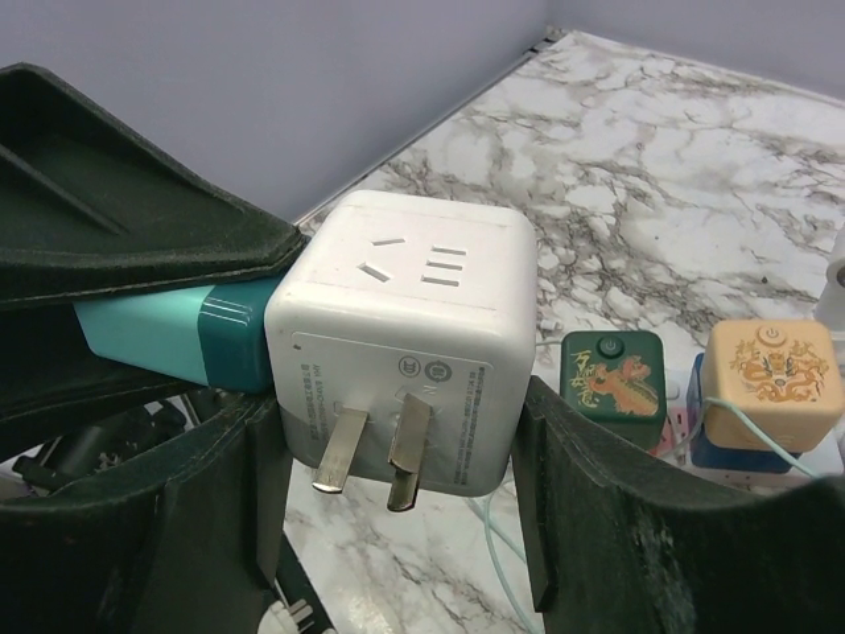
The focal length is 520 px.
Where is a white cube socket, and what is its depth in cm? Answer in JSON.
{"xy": [400, 320], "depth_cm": 10.1}
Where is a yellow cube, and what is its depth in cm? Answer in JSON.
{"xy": [775, 369], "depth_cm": 26.7}
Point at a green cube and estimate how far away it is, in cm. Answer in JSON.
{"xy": [611, 370], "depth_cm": 29.1}
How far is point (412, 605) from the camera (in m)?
0.387
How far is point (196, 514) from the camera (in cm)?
8.2
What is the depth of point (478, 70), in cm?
79.1
